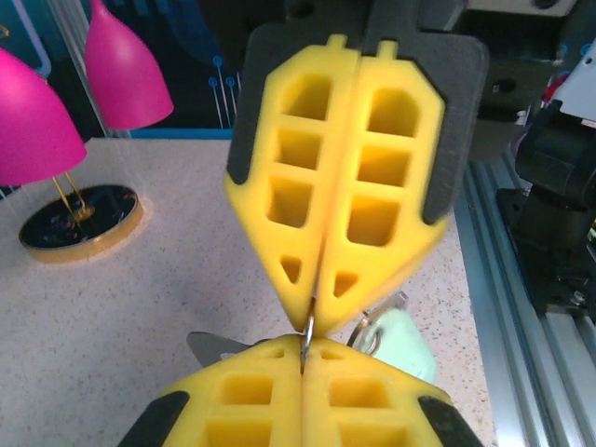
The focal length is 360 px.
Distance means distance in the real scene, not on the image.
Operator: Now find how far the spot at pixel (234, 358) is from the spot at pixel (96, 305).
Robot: ~37.8 cm
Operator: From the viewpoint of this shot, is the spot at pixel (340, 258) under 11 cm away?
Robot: Yes
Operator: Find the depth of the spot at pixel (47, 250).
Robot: ~44.3 cm
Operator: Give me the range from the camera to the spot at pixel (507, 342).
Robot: ~31.9 cm
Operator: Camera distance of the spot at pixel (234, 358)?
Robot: ~7.8 cm
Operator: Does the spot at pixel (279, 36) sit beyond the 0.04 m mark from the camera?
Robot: Yes
